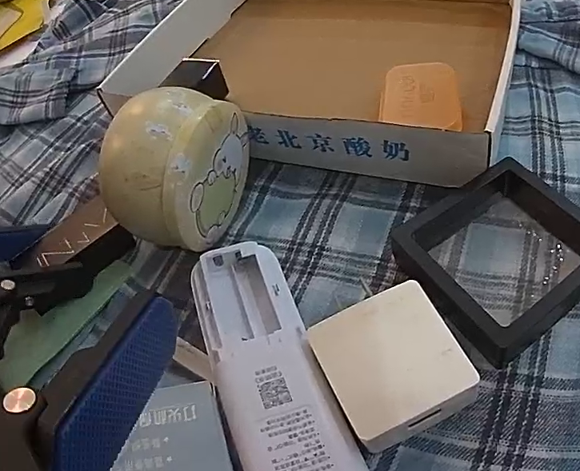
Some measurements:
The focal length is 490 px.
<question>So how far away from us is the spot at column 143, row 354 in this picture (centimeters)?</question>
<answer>10.2</answer>
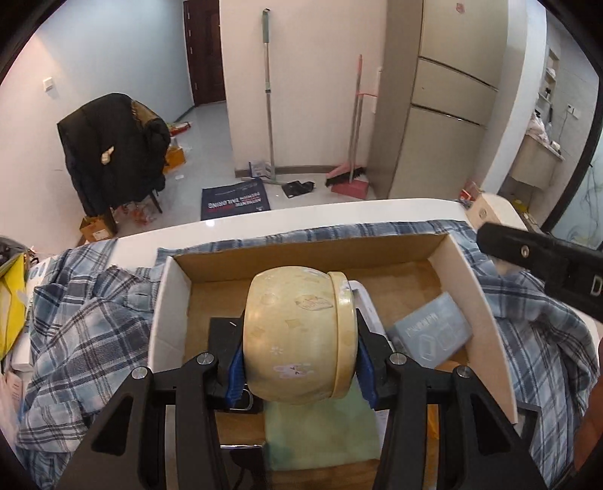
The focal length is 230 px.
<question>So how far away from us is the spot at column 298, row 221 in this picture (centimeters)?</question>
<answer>25.0</answer>
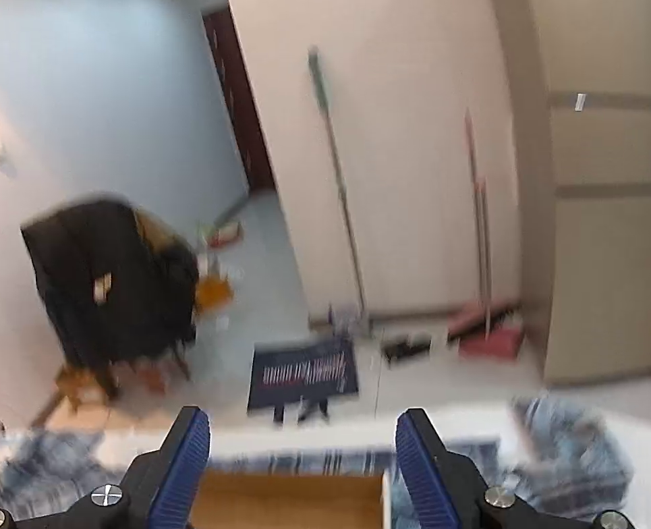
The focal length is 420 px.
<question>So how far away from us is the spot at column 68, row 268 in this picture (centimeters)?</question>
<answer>130.9</answer>
